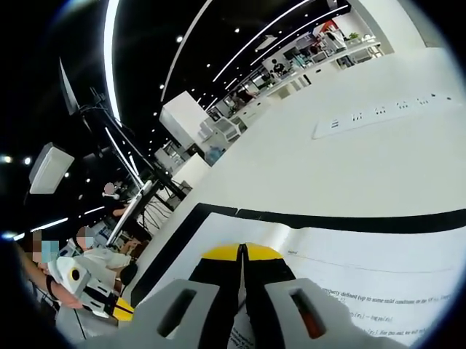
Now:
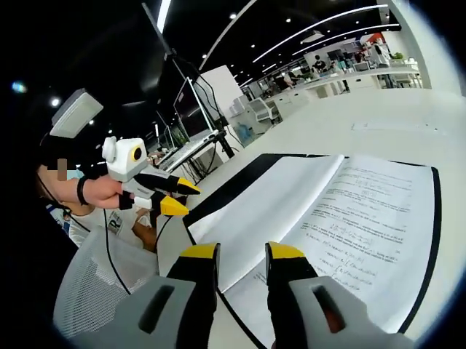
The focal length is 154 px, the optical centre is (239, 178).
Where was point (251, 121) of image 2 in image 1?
[222, 142]
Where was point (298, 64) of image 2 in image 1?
[259, 73]
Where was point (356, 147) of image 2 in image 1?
[320, 185]
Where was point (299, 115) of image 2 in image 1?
[251, 130]
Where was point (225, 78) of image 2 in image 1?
[187, 104]
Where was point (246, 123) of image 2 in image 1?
[218, 145]
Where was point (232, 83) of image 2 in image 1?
[196, 108]
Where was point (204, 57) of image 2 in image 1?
[162, 87]
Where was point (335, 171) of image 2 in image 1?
hidden
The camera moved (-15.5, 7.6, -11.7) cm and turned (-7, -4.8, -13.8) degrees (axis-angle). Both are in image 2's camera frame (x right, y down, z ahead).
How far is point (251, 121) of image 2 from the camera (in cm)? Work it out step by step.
In image 1: (222, 142)
Lens distortion: small
With the camera's turn undone = (222, 142) rotated by (7, 4.8, 13.8) degrees = (246, 120)
Shift in x = 246 - 251 = -5 px, too small to triangulate
Estimated depth: about 367.3 cm
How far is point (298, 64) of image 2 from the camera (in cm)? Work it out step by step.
In image 1: (259, 73)
Lens distortion: too large to triangulate
Estimated depth: about 431.9 cm
